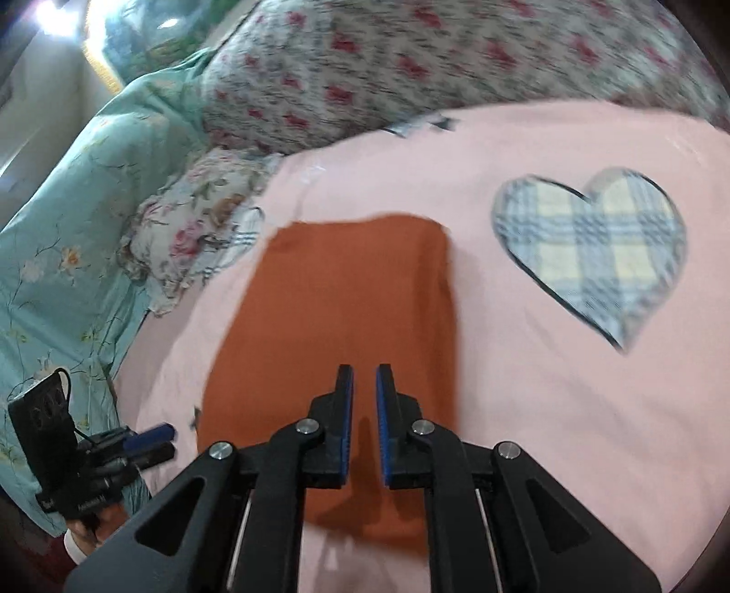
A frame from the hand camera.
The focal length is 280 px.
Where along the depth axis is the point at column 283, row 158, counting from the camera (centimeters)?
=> 56.1 centimeters.
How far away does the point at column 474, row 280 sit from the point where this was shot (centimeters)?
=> 23.5 centimeters.
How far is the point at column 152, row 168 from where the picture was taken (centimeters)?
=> 49.5 centimeters.
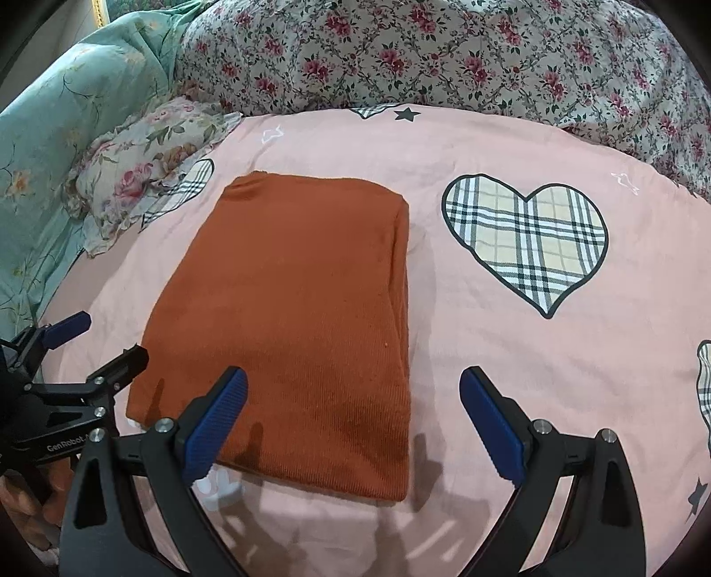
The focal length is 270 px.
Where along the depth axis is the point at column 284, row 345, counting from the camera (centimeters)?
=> 17.3 centimeters.
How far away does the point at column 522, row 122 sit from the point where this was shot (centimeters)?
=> 32.6 centimeters.
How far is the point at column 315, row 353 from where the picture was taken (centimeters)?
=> 16.7 centimeters.
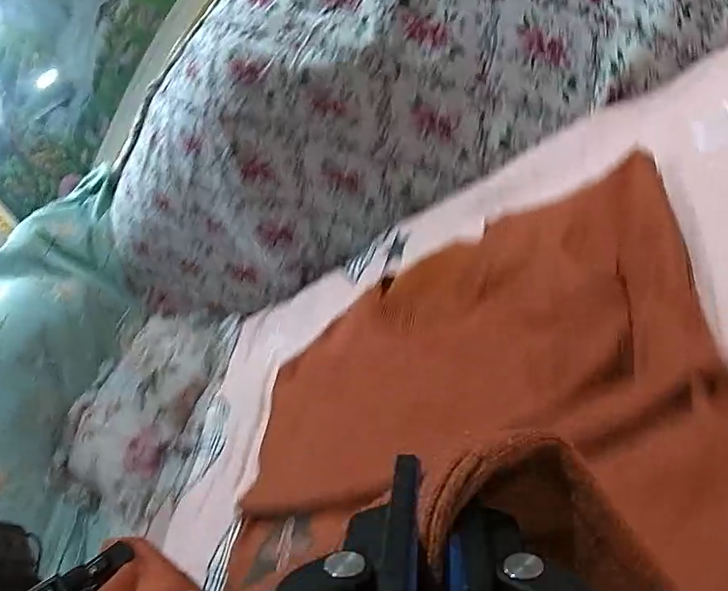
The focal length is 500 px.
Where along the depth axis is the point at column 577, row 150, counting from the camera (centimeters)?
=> 42.5 centimeters.
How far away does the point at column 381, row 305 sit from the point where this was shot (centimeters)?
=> 50.5 centimeters.
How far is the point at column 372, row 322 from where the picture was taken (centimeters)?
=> 51.1 centimeters.
